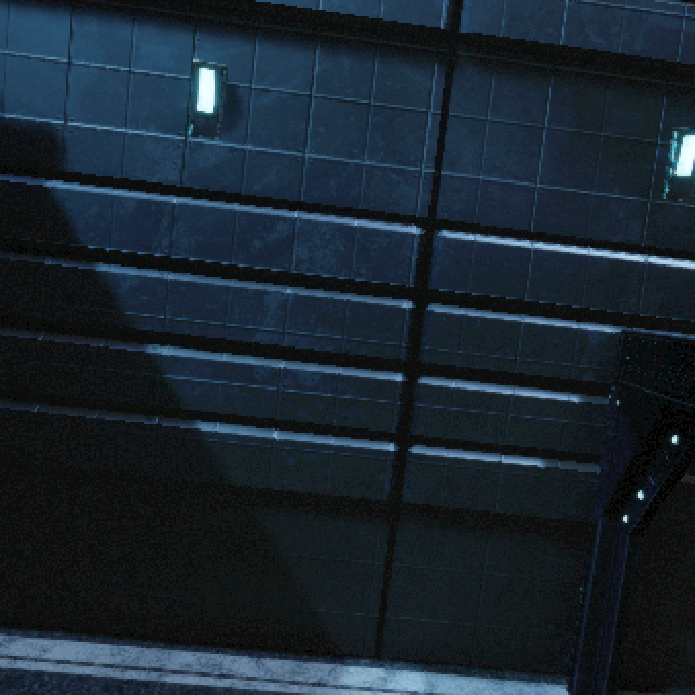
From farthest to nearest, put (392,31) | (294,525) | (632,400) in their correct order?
1. (294,525)
2. (392,31)
3. (632,400)

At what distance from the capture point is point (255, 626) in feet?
29.5

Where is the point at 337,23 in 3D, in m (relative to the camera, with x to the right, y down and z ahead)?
(-0.09, -4.00, 8.23)

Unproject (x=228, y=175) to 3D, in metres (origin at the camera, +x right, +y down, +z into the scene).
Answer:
(-1.48, -2.18, 8.54)

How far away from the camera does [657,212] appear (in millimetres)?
8362

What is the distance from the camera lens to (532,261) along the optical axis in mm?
8262

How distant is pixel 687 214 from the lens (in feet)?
27.4

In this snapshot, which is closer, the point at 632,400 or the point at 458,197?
the point at 632,400

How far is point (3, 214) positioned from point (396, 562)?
6.70 meters

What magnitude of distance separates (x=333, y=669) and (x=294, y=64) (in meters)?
7.88

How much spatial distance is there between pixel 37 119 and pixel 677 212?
27.1 ft

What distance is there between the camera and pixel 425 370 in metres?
8.64

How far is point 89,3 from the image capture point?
8.45 m

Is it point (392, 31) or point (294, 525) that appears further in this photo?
point (294, 525)

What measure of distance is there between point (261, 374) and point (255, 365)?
0.43 ft

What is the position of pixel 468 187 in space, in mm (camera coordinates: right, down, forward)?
(1592, -2064, 8435)

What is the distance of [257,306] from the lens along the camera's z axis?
845cm

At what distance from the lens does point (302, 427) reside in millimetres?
8634

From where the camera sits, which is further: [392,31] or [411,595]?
[411,595]

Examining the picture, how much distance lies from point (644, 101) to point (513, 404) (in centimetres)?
428

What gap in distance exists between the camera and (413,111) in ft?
27.5

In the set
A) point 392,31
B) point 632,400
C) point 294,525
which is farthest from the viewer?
point 294,525

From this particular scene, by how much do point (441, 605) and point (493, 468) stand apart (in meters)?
2.09
